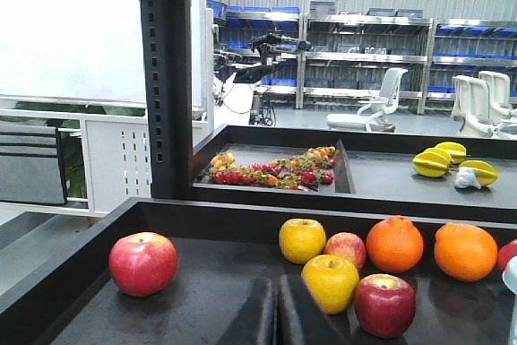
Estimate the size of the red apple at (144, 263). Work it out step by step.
Actual size ≈ 9.2 cm
Edges: (111, 274), (175, 253)
Apparent size = √((175 − 111)² + (274 − 253)²) = 67 px
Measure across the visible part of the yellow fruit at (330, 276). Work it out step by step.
Actual size ≈ 7.9 cm
Edges: (318, 257), (349, 305)
Apparent size = √((349 − 318)² + (305 − 257)²) = 57 px
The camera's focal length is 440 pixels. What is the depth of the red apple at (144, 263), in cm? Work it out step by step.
Distance = focal length × actual size ÷ apparent size = 440 × 9.2 ÷ 67 = 60.4 cm
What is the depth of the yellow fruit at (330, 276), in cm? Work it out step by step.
Distance = focal length × actual size ÷ apparent size = 440 × 7.9 ÷ 57 = 61.0 cm
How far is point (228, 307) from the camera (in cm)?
63.7
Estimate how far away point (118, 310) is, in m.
0.619
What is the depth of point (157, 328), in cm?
58.4
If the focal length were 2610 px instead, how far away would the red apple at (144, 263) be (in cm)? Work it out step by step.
Distance = focal length × actual size ÷ apparent size = 2610 × 9.2 ÷ 67 = 358.4 cm
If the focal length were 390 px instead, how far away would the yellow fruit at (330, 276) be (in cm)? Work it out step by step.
Distance = focal length × actual size ÷ apparent size = 390 × 7.9 ÷ 57 = 54.1 cm
